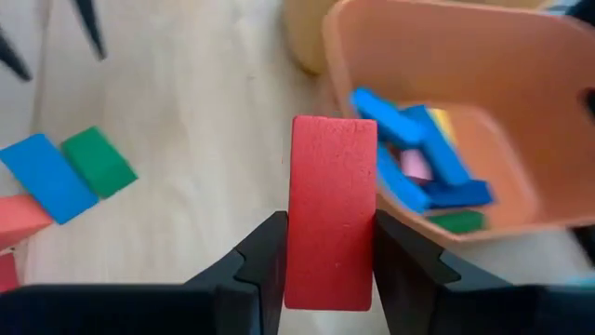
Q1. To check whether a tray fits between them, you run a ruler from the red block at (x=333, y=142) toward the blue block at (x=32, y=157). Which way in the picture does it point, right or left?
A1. left

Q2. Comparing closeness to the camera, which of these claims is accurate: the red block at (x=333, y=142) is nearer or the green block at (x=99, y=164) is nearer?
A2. the red block is nearer

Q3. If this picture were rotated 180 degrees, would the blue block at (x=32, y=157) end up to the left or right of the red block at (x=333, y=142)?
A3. right

